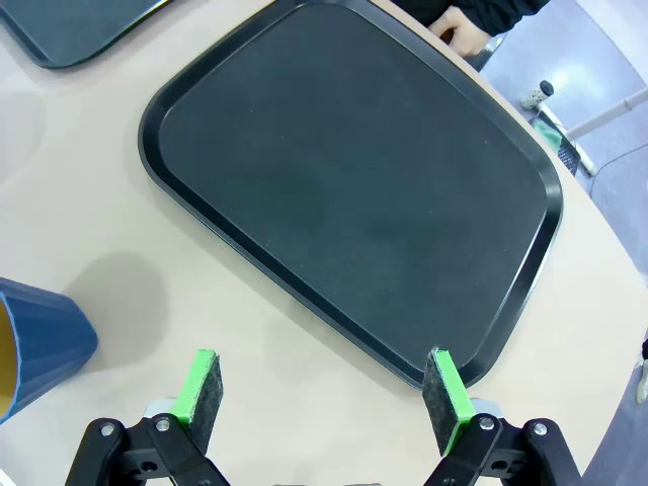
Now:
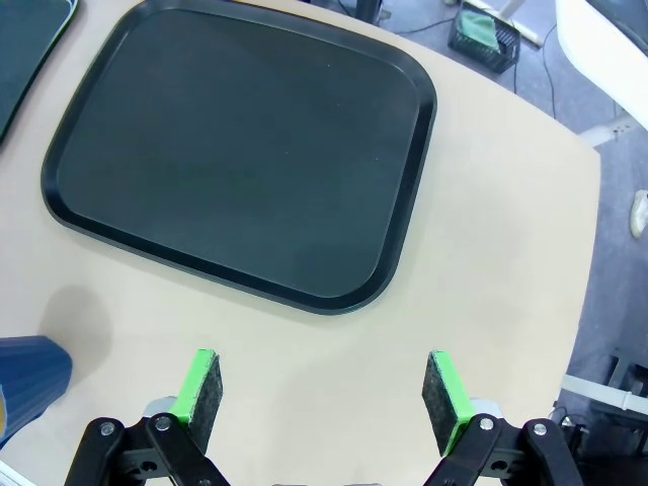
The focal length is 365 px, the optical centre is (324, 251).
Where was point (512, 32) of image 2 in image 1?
[572, 155]
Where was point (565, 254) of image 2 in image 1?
[608, 384]
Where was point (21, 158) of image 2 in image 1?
[121, 80]
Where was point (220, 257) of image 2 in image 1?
[330, 293]
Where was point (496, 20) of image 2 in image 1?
[563, 139]
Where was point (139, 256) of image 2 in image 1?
[234, 255]
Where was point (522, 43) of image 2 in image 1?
[579, 167]
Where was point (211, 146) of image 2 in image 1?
[356, 169]
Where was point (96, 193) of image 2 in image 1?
[206, 162]
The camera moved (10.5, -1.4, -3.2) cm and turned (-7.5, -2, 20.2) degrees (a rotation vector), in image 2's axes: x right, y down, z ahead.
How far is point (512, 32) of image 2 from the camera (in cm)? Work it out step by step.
In image 1: (572, 155)
Lens distortion: too large to triangulate
Depth ≈ 130.7 cm
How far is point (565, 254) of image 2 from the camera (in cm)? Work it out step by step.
In image 1: (608, 384)
Lens distortion: too large to triangulate
Depth ≈ 35.0 cm
